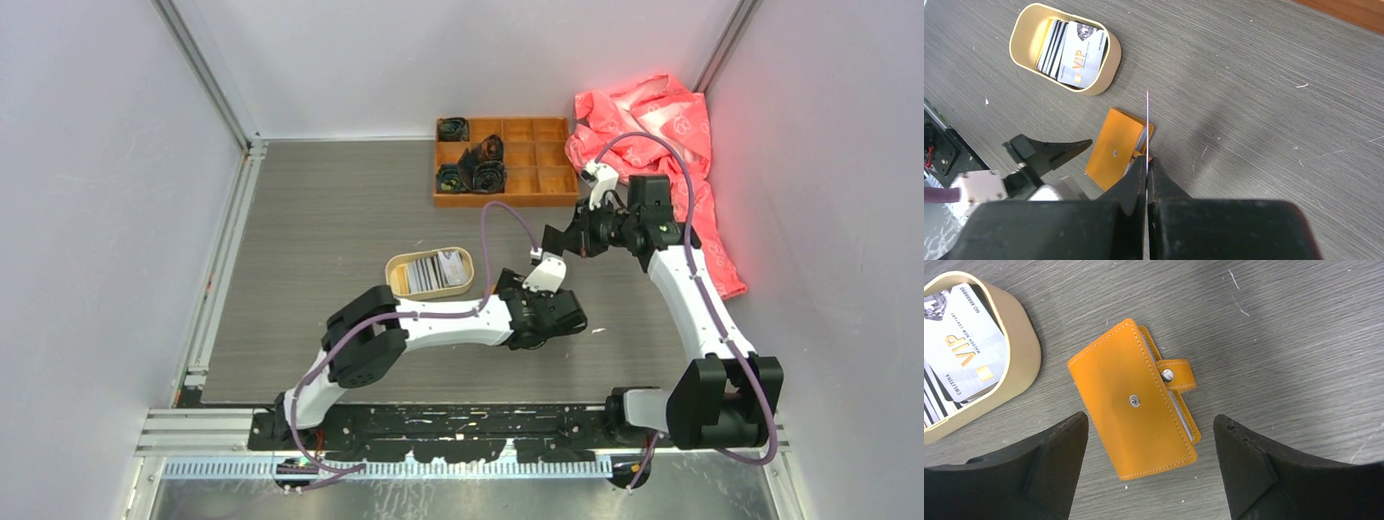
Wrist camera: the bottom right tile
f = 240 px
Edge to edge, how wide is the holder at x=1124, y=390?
8.4 centimeters
